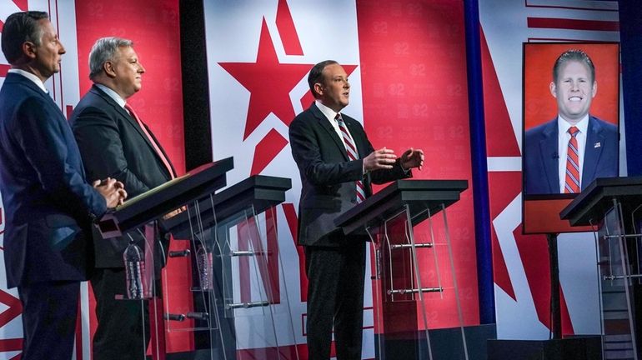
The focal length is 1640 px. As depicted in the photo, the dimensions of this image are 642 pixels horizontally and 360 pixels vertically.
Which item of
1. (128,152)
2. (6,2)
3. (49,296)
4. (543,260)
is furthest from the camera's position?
(543,260)

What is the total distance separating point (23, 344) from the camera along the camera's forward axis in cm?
496

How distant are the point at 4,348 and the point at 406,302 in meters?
3.38

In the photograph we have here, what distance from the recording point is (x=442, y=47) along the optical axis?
1166 centimetres

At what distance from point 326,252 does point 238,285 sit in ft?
7.81

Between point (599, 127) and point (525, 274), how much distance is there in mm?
1492

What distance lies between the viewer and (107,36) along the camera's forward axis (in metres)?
9.94

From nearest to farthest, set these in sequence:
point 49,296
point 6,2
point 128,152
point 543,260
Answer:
point 49,296 → point 128,152 → point 6,2 → point 543,260

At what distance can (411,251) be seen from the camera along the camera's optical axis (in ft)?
20.4

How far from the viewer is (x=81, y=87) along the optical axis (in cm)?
969

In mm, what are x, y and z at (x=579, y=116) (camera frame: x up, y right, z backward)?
(407, 1649, -10477)

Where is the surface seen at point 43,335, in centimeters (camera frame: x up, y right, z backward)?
(-46, -81, -482)

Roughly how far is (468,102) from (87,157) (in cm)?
567

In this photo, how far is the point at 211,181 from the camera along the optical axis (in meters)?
4.82

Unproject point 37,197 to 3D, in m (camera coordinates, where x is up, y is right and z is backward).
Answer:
(-0.06, -0.88, -5.08)

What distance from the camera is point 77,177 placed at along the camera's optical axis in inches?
198

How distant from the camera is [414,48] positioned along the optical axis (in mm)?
11523

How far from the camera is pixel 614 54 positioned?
34.7 feet

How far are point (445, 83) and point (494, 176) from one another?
2.43ft

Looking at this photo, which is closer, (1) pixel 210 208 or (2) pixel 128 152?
(1) pixel 210 208

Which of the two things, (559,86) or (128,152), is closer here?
(128,152)

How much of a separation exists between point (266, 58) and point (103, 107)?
413 cm

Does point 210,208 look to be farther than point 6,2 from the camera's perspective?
No
